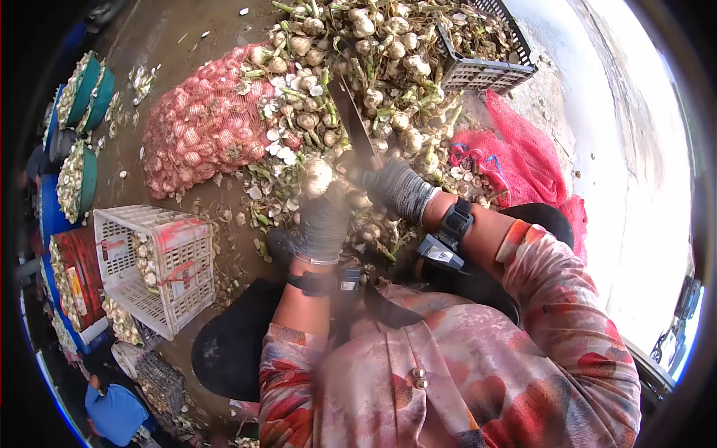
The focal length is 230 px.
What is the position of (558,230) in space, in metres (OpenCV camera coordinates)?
(0.310, 0.003, 0.260)

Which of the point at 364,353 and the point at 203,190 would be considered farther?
the point at 203,190

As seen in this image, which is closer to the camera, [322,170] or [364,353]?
[364,353]

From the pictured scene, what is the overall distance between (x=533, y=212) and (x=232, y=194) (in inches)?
31.54

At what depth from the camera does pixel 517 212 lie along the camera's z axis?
33.4 cm

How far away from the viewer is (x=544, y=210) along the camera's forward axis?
29.2 centimetres

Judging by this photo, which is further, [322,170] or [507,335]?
[322,170]

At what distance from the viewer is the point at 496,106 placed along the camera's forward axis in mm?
549

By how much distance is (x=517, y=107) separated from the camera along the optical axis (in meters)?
0.59

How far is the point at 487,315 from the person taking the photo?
0.719ft

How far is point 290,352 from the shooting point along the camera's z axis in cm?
28.0

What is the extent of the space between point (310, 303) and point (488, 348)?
9.70 inches

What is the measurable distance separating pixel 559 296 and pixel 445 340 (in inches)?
5.65

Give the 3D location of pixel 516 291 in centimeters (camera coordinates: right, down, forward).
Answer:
(21.2, 8.6, 24.9)

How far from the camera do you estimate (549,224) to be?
10.77 inches

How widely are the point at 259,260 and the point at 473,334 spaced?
0.68 meters

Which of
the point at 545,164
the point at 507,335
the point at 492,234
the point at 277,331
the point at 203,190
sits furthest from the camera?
the point at 203,190

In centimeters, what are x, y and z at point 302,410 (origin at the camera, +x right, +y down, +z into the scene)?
(-6.5, 20.5, 19.1)

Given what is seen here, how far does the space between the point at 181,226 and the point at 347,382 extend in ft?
2.12

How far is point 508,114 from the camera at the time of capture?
554 millimetres

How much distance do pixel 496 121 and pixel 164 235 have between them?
103.4 centimetres

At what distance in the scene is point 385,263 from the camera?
0.68 metres

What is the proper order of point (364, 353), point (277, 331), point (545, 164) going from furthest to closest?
1. point (545, 164)
2. point (277, 331)
3. point (364, 353)
